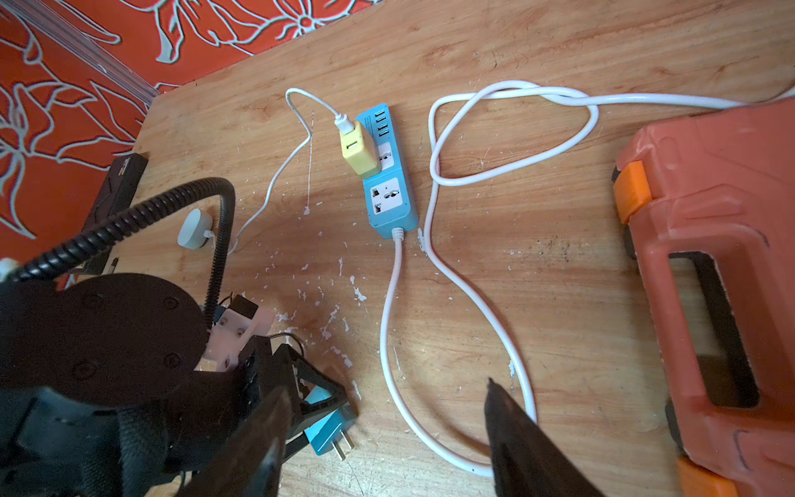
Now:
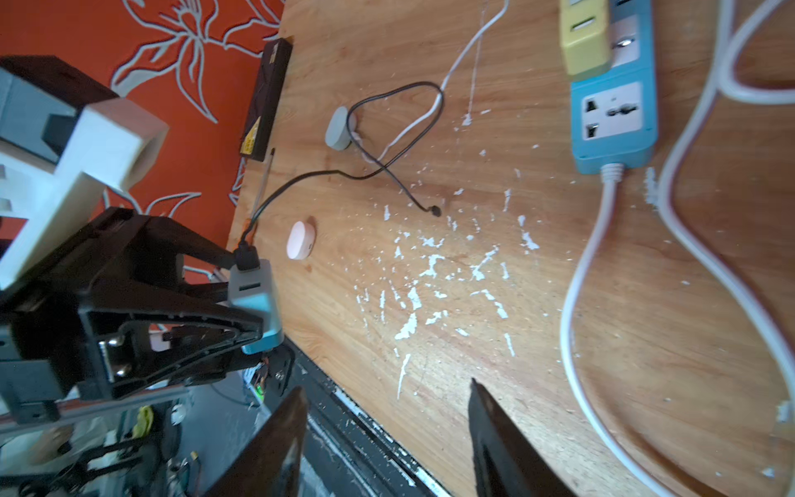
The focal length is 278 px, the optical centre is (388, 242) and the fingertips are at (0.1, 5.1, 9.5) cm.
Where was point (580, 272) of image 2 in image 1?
[386, 306]
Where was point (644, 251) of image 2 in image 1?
[426, 283]
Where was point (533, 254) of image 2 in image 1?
[364, 304]
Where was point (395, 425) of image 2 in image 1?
out of view
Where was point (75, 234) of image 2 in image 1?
out of view
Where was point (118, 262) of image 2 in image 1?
out of view
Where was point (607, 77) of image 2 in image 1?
[380, 175]
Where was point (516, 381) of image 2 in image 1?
[365, 423]
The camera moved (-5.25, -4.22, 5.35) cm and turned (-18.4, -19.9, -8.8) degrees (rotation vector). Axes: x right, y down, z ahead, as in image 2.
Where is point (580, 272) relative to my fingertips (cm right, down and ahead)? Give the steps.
Same point in image 1: (386, 306)
Lens distortion: small
Without the rotation = (386, 306) rotated by (18.4, 19.9, 8.8) degrees = (482, 223)
Shift in x = 482 - 580 = -98 px
Pixels from centre = 482 - 388 = 94 px
Depth = (focal length * move right - pixels from centre * move ahead) / shift = (278 * (-5.25) - 94 * 5.35) / (-98) = (-1459.5 - 502.9) / (-98) = -1962.4 / (-98) = 20.0 cm
Right of the camera ≈ 13.8 cm
Down from the camera ≈ 2.0 cm
From the fingertips = (right, down, depth) - fingertips = (13.8, 2.0, 20.0) - (0.1, 5.1, 9.5) = (13.7, -3.1, 10.5) cm
Would the fingertips close on that exact spot? no
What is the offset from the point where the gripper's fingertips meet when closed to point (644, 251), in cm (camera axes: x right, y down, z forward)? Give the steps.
Same point in image 1: (426, 283)
Lens distortion: small
Without the rotation = (426, 283) rotated by (18.4, 19.9, 8.8) degrees = (534, 206)
Shift in x = 534 - 644 = -110 px
Pixels from centre = 534 - 388 = 146 px
Depth = (focal length * move right - pixels from centre * move ahead) / shift = (278 * (-5.25) - 146 * 5.35) / (-110) = (-1459.5 - 781.1) / (-110) = -2240.6 / (-110) = 20.4 cm
Right of the camera = (x - centre x) * depth / focal length = (644 - 388) * 20.4 / 278 = 18.8 cm
Down from the camera = (y - centre y) * depth / focal length = (251 - 242) * 20.4 / 278 = 0.7 cm
From the fingertips = (right, down, depth) - fingertips = (18.8, 0.7, 20.4) - (0.1, 5.1, 9.5) = (18.7, -4.4, 10.9) cm
Would the fingertips close on that exact spot? no
